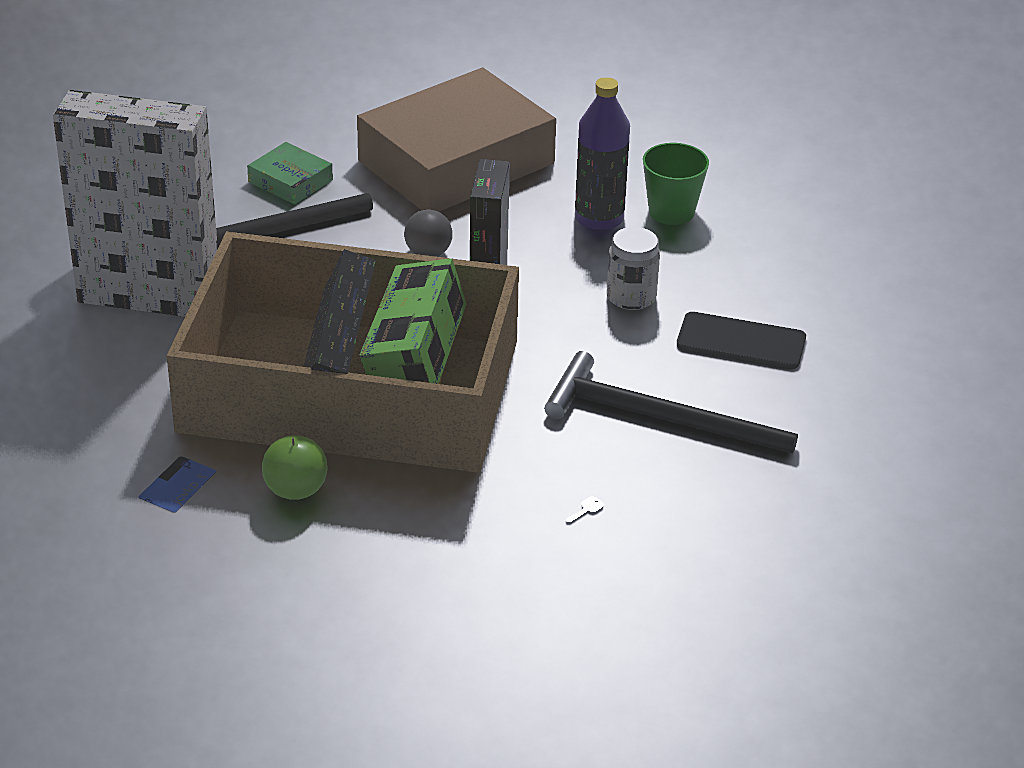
Q: Estimate the real-world distance between the box @ (x=340, y=314) and the hammer @ (x=658, y=408). (in meters) Answer in JSON.
A: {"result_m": 0.41}
Q: Are the camera and the ball @ (x=428, y=233) separated by more than 5 m? Answer in JSON.
A: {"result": false}
Q: What's the distance from my viewpoint to the phone @ (x=741, y=340) (meters)? Answer in JSON.
A: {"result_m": 2.80}
Q: Find the distance between the ball @ (x=428, y=233) and the phone @ (x=741, y=340). (in meters) Answer in JSON.
A: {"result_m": 0.44}
Q: please estimate depth for the hammer @ (x=658, y=408)
(in meters) Answer in JSON.
A: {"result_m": 2.67}
